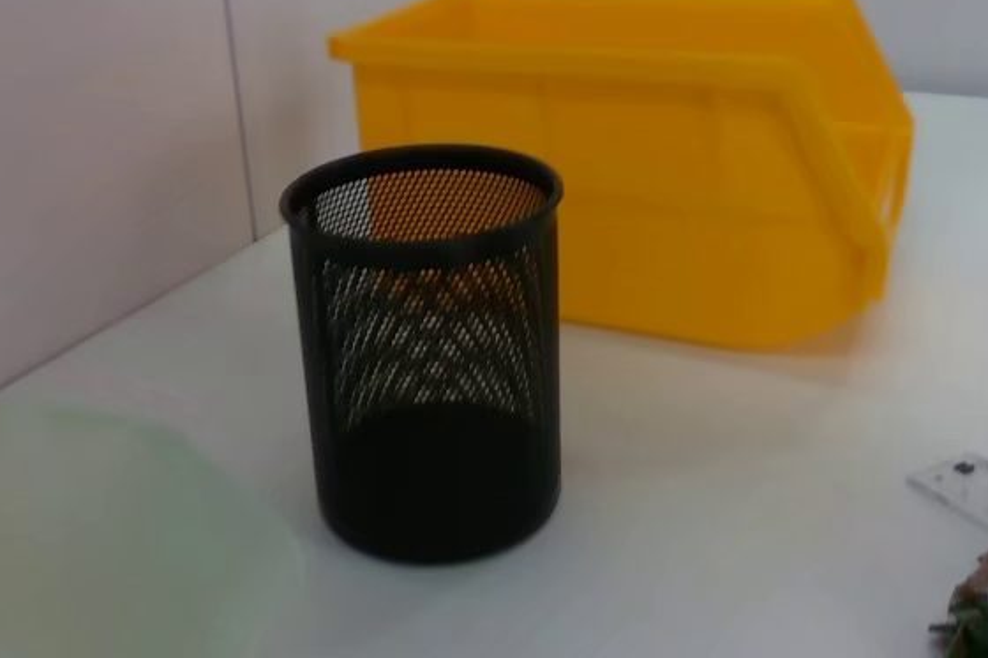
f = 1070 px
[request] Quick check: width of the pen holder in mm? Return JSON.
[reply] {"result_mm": 76}
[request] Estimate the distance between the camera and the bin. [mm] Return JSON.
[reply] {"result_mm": 396}
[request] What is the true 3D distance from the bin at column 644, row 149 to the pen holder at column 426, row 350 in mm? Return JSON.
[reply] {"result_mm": 145}
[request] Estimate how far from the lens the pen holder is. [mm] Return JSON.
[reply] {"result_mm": 292}
